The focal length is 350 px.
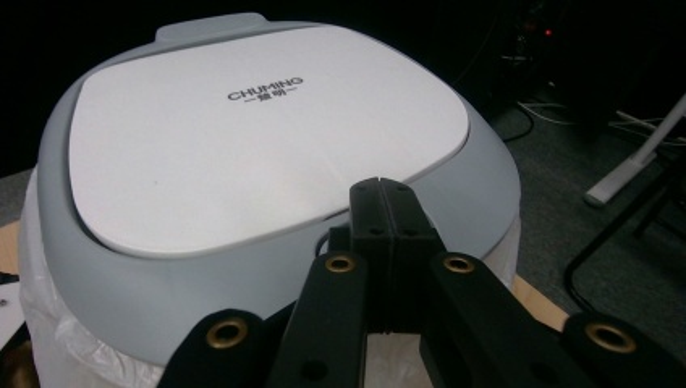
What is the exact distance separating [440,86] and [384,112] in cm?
3.9

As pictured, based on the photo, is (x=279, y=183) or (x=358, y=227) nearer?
(x=358, y=227)

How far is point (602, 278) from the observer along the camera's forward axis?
107.3cm

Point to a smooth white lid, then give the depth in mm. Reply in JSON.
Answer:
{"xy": [258, 128], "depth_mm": 148}

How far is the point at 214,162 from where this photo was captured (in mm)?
133

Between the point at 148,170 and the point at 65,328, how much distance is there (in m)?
0.056

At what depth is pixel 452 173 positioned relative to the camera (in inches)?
5.24

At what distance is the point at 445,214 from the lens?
0.122 meters

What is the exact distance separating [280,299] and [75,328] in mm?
61

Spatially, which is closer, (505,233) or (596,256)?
(505,233)

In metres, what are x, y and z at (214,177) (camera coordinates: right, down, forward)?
(-0.047, -0.006, 0.128)

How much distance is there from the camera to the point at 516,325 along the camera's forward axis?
55mm

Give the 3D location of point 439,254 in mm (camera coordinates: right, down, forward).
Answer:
(21, 13, 75)

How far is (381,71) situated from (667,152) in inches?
71.85

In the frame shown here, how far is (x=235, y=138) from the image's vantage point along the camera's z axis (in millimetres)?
143

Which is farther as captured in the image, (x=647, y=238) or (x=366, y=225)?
(x=647, y=238)

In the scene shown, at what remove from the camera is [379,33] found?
1.418 m

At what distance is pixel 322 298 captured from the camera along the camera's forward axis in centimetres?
6.2
